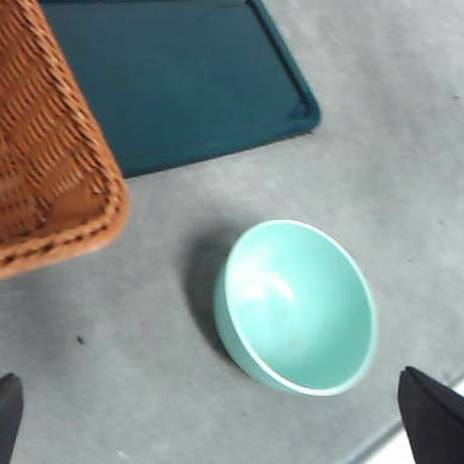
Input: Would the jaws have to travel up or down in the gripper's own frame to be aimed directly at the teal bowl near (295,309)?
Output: Down
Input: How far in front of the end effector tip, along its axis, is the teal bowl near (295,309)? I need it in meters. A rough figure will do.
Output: 0.28 m
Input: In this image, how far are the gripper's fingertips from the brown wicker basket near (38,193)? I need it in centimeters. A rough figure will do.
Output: 27 cm
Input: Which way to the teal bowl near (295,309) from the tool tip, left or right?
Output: Right
